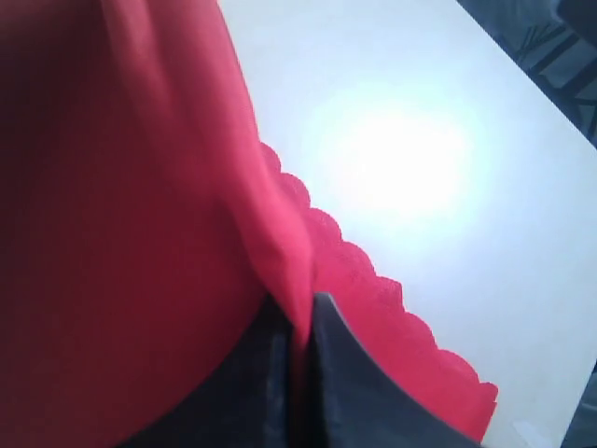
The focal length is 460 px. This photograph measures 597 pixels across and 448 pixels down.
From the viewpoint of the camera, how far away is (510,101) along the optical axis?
1.830ft

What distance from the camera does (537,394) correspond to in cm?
38.2

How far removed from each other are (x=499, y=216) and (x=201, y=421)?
0.452 metres

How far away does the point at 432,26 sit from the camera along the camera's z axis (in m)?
0.558

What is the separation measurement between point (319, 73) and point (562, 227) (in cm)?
30.6

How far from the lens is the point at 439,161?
0.460m

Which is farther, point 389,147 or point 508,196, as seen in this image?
point 508,196

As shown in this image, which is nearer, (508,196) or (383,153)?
(383,153)

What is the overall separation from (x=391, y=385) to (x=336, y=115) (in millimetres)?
371

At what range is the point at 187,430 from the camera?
0.198 feet

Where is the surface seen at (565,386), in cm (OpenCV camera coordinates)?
(23.0, 15.7, 39.8)

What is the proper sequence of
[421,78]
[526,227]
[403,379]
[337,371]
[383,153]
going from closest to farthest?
1. [337,371]
2. [403,379]
3. [383,153]
4. [526,227]
5. [421,78]

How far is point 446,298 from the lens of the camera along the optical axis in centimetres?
38.7

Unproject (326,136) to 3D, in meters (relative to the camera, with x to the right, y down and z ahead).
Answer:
(0.026, -0.060, 0.411)

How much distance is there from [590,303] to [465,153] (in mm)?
191

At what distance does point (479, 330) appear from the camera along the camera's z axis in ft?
1.268

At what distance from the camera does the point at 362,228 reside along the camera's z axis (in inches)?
15.02
